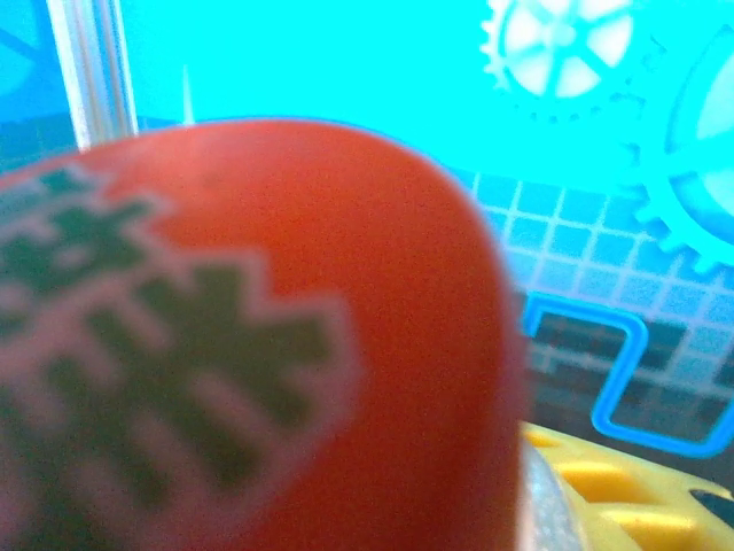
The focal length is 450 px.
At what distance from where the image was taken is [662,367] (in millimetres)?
439

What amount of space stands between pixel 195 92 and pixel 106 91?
86 millimetres

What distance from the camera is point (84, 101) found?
0.419m

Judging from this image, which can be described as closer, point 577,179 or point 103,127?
point 577,179

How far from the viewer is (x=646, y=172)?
36.7 cm

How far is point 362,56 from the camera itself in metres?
0.379

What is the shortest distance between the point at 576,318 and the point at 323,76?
331mm

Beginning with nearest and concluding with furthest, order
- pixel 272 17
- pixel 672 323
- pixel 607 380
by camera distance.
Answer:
pixel 272 17 < pixel 672 323 < pixel 607 380

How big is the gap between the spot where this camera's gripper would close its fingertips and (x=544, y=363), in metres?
0.424

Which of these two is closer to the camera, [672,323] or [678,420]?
[672,323]

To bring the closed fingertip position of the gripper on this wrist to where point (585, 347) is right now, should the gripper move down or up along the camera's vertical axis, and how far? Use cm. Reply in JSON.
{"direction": "down", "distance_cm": 3.9}

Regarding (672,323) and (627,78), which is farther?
(672,323)

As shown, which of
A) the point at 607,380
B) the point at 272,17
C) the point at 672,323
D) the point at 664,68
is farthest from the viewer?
the point at 607,380

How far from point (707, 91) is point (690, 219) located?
10.2 centimetres

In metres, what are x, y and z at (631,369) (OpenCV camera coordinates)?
(0.268, 0.095, 0.448)

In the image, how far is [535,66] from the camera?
0.352 meters

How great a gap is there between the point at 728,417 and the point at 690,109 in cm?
31.2

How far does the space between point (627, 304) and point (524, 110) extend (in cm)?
20.8

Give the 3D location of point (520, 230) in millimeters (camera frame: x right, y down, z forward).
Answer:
(142, -41, 414)

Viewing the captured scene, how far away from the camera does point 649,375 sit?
0.447m

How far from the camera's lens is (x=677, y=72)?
332mm

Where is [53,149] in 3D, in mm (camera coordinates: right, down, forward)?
(-289, -115, 407)

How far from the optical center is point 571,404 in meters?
0.484

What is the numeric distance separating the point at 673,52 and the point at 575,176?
0.355 ft

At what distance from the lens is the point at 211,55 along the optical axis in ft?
1.336

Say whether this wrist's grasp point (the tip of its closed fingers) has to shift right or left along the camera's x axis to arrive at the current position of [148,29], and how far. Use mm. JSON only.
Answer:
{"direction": "left", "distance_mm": 203}

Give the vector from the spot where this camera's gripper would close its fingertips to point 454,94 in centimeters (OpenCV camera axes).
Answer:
(7.3, -18.6, 28.3)
